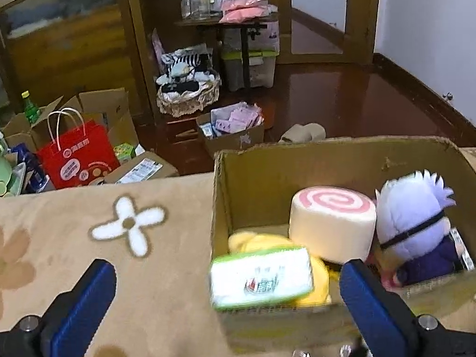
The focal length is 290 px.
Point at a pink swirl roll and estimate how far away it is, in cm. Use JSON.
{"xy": [332, 223], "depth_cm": 22.8}
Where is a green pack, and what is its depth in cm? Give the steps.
Position in the image: (261, 279)
Endpoints: (210, 285), (313, 269)
Apparent size = √((313 − 210)² + (285 − 269)²) = 104 px
Real size ≈ 5.4 cm
Depth = focal length × real size / apparent size = 290 × 5.4 / 104 = 15.1 cm
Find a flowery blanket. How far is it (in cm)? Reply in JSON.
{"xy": [0, 251], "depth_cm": 30.4}
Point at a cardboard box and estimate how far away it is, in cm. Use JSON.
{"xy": [256, 176], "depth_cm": 26.1}
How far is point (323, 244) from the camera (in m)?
0.24
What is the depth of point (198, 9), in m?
1.00
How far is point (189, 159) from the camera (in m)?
1.11
